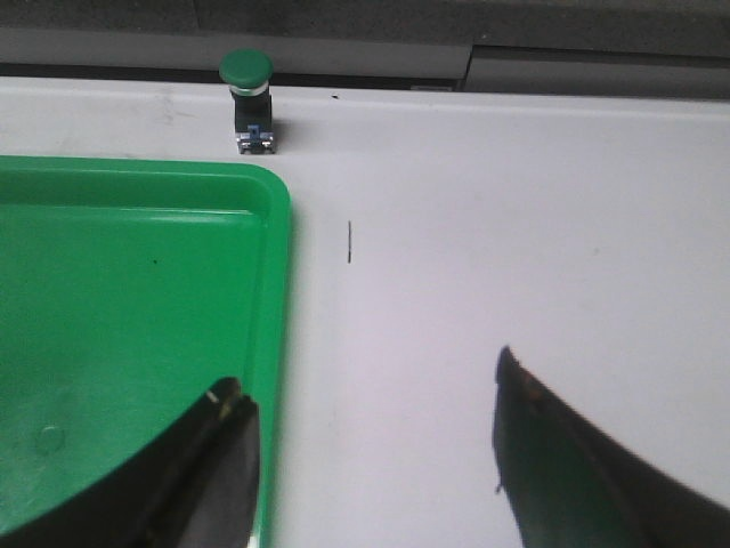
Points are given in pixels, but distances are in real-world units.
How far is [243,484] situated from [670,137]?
513 millimetres

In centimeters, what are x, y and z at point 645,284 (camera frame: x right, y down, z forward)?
(20.6, 1.8, 41.2)

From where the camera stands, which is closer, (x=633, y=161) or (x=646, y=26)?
(x=646, y=26)

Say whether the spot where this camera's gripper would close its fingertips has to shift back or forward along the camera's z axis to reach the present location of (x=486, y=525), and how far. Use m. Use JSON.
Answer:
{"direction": "forward", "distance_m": 0.201}

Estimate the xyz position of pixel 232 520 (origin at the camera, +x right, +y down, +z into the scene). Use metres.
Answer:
(-0.023, 0.045, 0.099)

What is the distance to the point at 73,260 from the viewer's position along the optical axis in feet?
1.295

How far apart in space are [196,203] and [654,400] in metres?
0.343

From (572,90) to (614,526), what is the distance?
524 millimetres

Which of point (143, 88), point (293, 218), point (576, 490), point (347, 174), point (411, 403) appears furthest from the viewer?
point (143, 88)

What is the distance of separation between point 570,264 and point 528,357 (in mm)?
88

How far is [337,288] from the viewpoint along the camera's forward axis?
396 mm

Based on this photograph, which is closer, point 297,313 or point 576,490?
point 576,490

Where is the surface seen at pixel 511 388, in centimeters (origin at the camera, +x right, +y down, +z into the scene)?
(2.7, 2.3, 10.1)

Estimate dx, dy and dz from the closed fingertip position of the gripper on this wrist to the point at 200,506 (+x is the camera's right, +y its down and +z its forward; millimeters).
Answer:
(-27, 5, -32)

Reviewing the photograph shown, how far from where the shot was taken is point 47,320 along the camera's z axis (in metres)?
0.369

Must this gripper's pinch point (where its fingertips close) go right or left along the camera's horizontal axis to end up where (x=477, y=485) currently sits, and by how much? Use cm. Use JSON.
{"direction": "right", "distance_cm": 6.4}

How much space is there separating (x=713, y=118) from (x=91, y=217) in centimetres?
53.7

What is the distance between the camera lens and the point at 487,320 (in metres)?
0.390

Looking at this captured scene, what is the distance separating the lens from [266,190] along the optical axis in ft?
1.332

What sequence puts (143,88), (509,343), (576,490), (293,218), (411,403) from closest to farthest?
(576,490)
(411,403)
(509,343)
(293,218)
(143,88)

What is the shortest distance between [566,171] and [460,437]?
0.247m

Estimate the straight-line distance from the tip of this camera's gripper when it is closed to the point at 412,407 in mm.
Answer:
245

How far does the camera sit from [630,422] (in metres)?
0.355

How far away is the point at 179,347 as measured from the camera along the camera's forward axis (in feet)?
1.195

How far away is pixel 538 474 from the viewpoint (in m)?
0.090

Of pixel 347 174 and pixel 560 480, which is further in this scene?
pixel 347 174

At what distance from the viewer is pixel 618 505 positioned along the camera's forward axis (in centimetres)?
6.7
